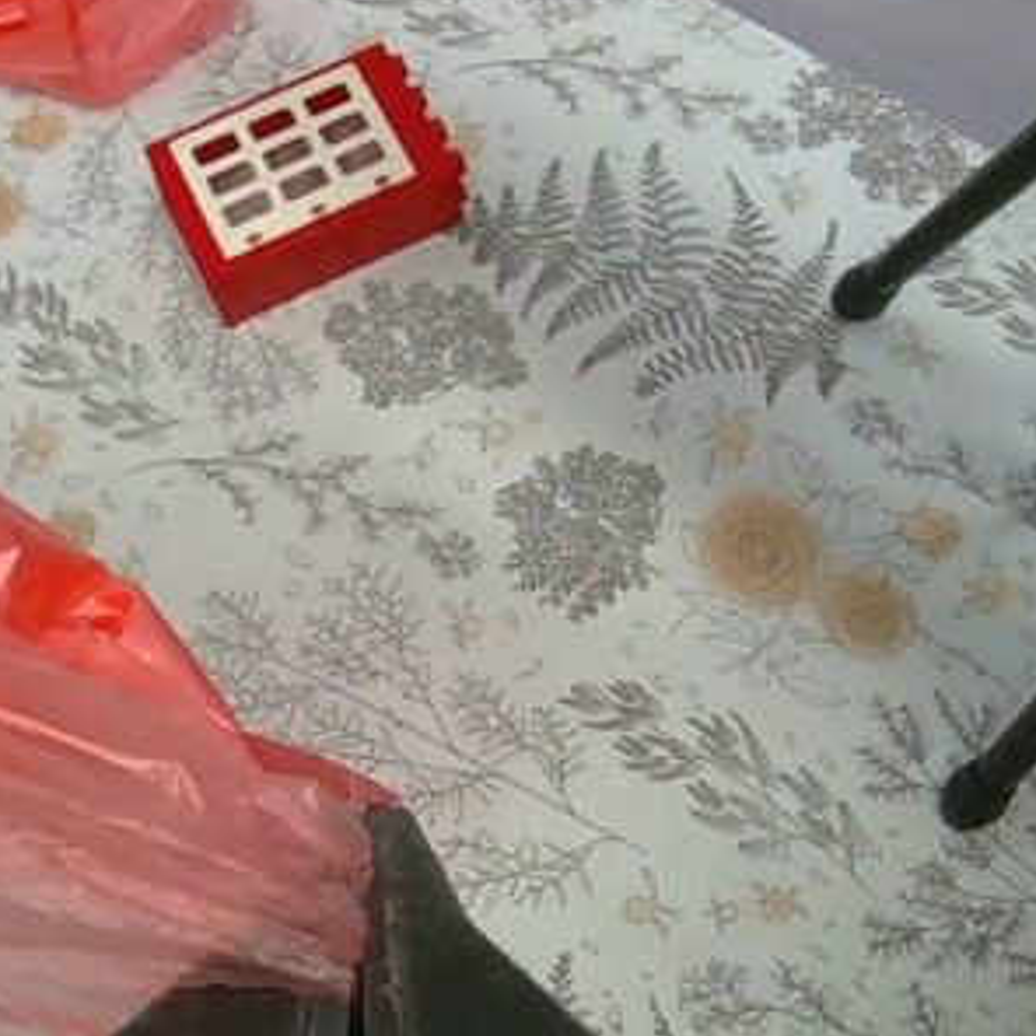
The z-distance from the camera to the small red box is 48 cm.
Tip to tip, the small red box measures about 10 cm.
The breadth of the small red box is about 7 cm.
